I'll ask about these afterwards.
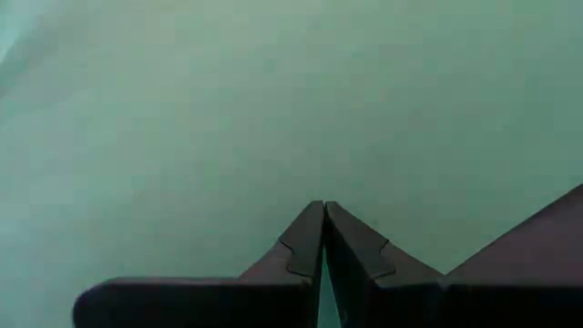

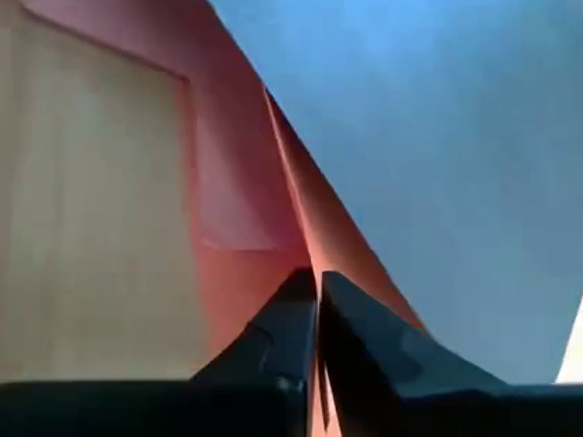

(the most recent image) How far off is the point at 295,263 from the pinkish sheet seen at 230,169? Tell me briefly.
It comes to 3.5 cm.
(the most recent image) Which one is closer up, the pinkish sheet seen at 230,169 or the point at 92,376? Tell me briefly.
The point at 92,376 is nearer.
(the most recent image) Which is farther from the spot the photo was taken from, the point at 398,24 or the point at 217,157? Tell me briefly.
The point at 398,24 is the more distant one.
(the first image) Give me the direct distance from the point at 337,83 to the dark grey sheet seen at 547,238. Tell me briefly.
Just about 9.7 cm.
